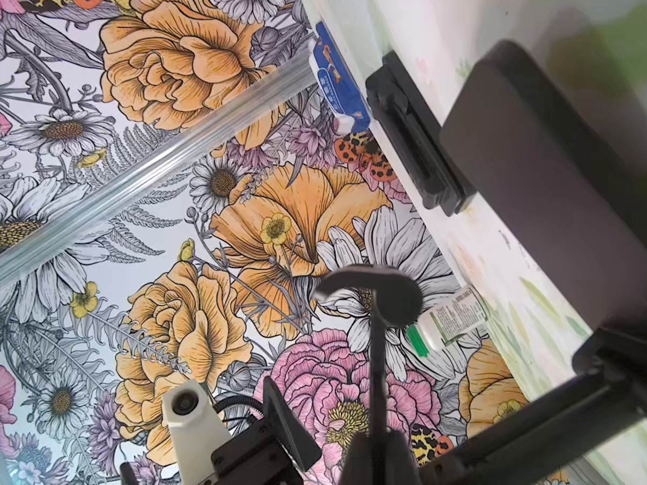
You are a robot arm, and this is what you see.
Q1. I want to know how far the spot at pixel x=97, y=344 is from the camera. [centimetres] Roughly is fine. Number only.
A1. 79

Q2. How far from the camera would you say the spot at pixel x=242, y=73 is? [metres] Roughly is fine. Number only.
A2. 0.67

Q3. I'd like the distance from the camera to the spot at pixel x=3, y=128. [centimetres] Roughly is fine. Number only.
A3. 57

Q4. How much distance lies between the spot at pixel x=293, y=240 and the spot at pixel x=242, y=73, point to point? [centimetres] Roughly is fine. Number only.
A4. 30

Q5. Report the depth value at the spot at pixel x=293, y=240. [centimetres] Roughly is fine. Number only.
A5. 70

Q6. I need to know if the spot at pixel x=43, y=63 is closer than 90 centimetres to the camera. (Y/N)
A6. Y

